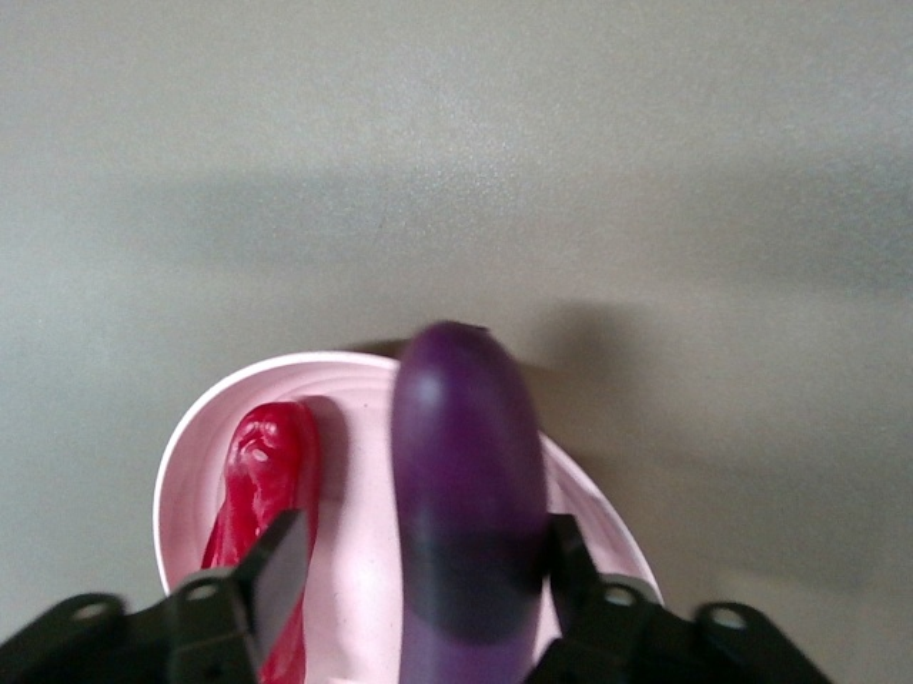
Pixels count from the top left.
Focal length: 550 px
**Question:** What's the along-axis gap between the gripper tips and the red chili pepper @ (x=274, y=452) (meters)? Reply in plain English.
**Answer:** The along-axis distance from the fingertips to the red chili pepper @ (x=274, y=452) works out to 0.019 m.

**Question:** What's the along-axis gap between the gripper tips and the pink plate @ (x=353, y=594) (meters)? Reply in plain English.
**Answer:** The along-axis distance from the fingertips to the pink plate @ (x=353, y=594) works out to 0.052 m.

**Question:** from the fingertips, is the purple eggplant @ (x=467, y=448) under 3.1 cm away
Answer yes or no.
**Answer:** No.

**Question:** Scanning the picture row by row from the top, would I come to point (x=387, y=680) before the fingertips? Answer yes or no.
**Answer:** No.

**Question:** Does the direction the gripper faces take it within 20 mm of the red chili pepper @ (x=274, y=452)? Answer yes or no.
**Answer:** No.

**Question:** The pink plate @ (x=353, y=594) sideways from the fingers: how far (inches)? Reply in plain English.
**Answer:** For the fingers to line up with the pink plate @ (x=353, y=594), the hand should shift 1.3 in left.

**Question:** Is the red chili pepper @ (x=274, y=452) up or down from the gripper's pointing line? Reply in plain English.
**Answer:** In the end effector's frame, the vertical direction toward the red chili pepper @ (x=274, y=452) is up.

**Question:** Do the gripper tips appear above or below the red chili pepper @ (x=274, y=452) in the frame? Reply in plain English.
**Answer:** The gripper tips appear below the red chili pepper @ (x=274, y=452) in the frame.

